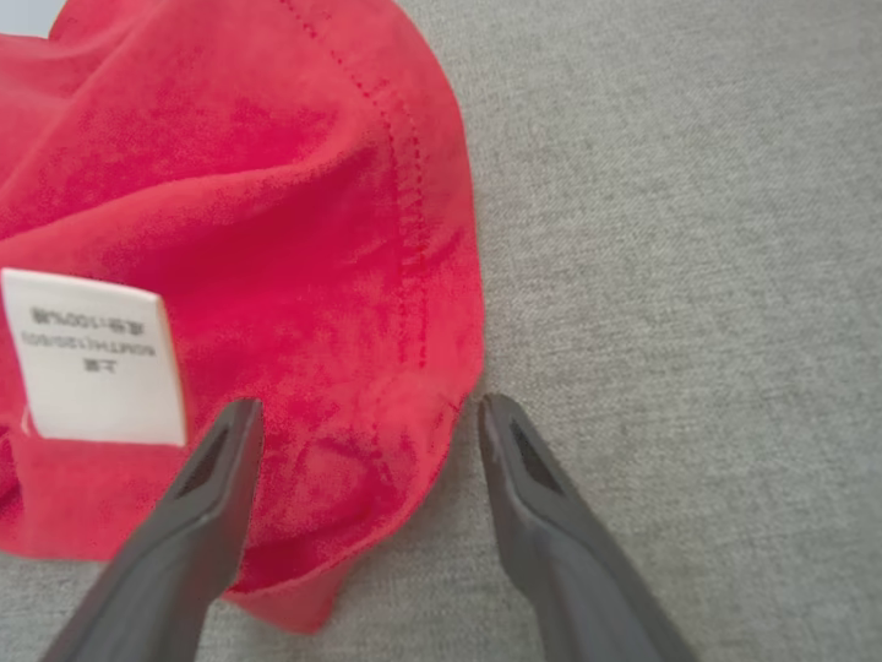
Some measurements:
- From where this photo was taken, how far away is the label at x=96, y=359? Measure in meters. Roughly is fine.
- 0.10 meters.
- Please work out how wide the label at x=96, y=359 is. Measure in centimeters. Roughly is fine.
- 3 centimeters.
